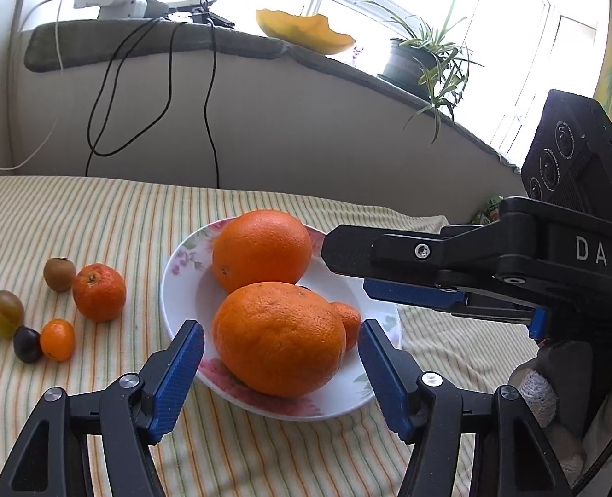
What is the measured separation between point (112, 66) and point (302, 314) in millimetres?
426

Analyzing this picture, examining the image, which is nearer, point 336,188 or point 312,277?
point 312,277

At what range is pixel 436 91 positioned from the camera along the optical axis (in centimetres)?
39.0

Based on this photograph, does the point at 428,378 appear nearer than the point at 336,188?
Yes

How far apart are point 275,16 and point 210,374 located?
0.486m

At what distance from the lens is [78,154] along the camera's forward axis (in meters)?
0.327

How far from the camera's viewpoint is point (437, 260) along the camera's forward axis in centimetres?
8.8

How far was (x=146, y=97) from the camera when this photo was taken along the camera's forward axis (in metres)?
0.321

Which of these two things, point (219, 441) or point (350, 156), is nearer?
point (219, 441)

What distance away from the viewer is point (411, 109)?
48.7cm

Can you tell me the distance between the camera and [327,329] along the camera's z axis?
0.136 metres

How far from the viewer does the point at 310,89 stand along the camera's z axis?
409 millimetres

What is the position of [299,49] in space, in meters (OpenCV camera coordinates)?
(-0.003, -0.310, 0.359)

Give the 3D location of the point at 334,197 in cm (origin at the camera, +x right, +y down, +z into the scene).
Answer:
(6.0, -10.6, 57.7)

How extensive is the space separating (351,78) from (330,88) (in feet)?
0.142

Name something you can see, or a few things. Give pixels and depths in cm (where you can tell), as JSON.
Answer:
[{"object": "green fruit", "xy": [3, 320]}, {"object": "striped cloth", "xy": [58, 221], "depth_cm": 19.2}, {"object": "dark fruit", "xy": [28, 343]}, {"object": "brown fruit", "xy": [60, 274], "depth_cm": 14.3}, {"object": "kumquat", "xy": [58, 339], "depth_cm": 11.4}, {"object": "mandarin", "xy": [99, 292], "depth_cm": 14.1}]

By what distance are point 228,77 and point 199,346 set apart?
39.4 centimetres

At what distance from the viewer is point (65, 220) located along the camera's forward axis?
196mm
